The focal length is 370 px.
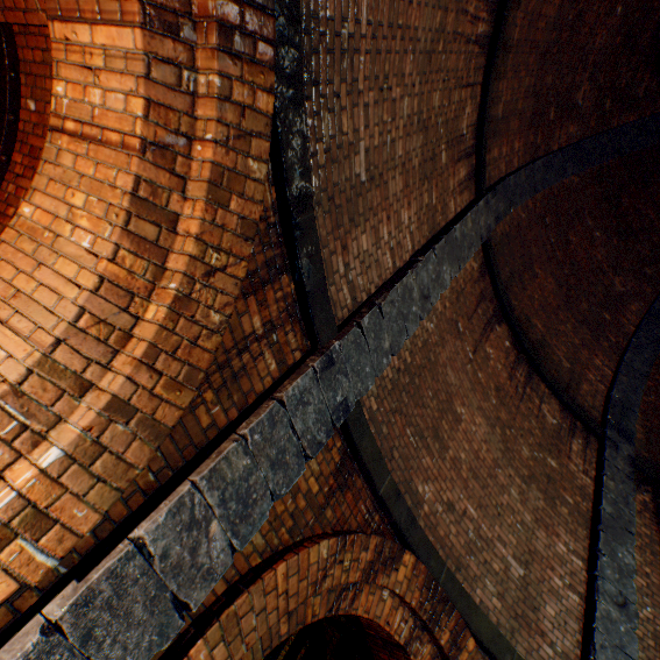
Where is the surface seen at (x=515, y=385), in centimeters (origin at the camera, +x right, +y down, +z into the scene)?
(341, 104, 684)

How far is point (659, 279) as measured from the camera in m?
9.74

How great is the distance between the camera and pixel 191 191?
1.99 metres

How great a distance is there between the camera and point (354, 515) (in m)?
3.55

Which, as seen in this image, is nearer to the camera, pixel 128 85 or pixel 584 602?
pixel 128 85

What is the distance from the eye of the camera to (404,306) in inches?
161

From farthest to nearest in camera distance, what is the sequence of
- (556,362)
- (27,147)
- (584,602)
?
(556,362)
(584,602)
(27,147)

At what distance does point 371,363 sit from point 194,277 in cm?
204

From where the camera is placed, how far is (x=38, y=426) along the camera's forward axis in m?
1.61

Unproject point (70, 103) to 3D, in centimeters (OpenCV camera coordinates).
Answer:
(-134, -117, 194)

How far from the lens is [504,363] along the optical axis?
6.84m

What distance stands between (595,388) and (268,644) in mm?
8664

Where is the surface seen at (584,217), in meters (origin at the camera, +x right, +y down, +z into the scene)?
(6.36, -2.80, 9.37)

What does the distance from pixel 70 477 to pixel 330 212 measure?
97.9 inches

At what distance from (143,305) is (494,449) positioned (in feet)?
18.2

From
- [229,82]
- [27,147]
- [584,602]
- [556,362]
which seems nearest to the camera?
[229,82]

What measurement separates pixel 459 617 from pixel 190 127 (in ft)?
16.8

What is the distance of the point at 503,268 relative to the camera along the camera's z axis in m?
7.67

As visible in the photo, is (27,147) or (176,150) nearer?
(176,150)

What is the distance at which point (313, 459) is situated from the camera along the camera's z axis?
320 centimetres

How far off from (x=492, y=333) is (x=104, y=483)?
21.4ft

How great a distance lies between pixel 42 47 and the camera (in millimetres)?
3037

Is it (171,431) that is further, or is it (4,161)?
(4,161)
